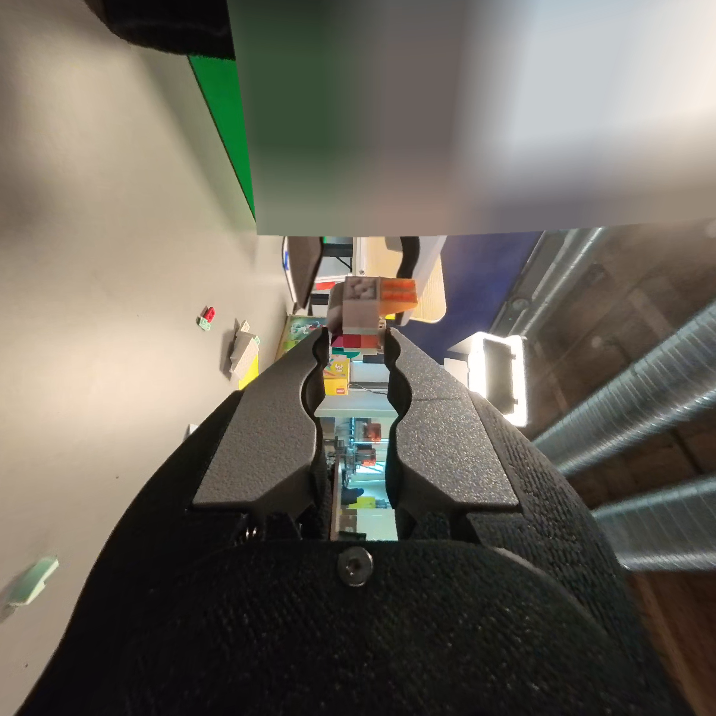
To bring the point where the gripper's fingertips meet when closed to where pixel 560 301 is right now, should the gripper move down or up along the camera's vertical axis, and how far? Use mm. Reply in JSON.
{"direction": "up", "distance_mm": 558}

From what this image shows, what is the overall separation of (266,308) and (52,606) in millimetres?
419

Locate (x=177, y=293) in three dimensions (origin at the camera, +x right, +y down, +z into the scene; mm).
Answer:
(-152, -54, 254)

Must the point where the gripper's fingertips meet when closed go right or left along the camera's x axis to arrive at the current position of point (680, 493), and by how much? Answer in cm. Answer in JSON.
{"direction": "right", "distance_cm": 200.3}

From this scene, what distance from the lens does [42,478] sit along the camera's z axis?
14.6 cm

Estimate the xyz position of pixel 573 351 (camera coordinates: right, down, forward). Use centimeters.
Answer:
(234.9, -7.5, 327.7)

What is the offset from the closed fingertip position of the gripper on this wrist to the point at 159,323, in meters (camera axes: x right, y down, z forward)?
(-0.153, -0.013, 0.078)

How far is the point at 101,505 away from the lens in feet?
0.594

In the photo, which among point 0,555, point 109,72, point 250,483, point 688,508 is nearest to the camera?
point 250,483

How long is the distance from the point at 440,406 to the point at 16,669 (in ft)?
0.735

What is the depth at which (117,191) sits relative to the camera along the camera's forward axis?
7.44 inches

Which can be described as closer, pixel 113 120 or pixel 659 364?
pixel 113 120

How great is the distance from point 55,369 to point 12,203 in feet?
0.248

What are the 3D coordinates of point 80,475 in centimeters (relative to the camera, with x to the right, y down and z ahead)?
(-15.4, 6.5, 16.6)

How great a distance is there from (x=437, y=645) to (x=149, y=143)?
30.8 cm

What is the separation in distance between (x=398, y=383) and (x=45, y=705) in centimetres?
9.1

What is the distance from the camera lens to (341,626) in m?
0.044

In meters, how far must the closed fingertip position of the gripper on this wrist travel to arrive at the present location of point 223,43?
0.163

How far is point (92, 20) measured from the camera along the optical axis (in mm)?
169

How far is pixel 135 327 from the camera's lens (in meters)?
0.207

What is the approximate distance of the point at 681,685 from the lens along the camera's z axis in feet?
6.861

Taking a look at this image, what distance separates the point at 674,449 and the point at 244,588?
3657 mm

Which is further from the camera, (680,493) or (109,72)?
(680,493)

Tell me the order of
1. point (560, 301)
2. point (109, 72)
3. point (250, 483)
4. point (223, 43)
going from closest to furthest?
point (250, 483) → point (223, 43) → point (109, 72) → point (560, 301)

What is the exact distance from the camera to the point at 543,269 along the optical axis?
178.8 centimetres

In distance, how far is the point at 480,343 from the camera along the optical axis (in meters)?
0.693

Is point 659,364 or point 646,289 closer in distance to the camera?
point 659,364
